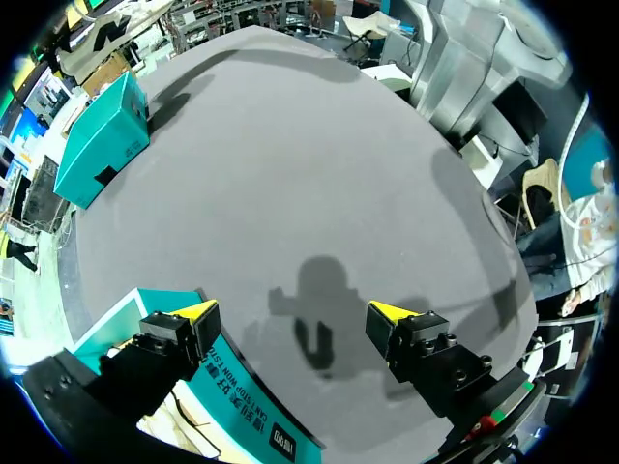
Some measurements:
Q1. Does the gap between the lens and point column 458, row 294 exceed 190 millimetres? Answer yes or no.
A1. Yes.

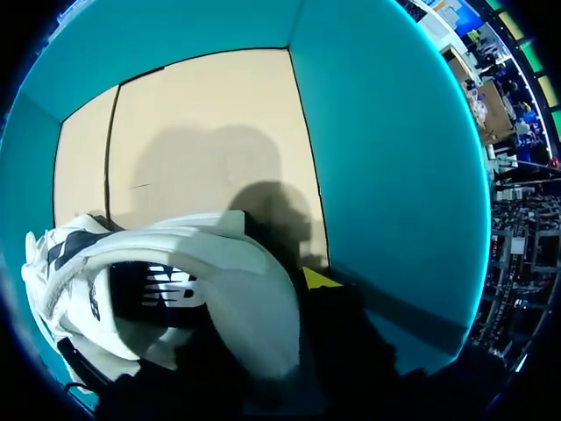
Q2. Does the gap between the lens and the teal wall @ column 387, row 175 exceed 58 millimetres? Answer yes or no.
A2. Yes.

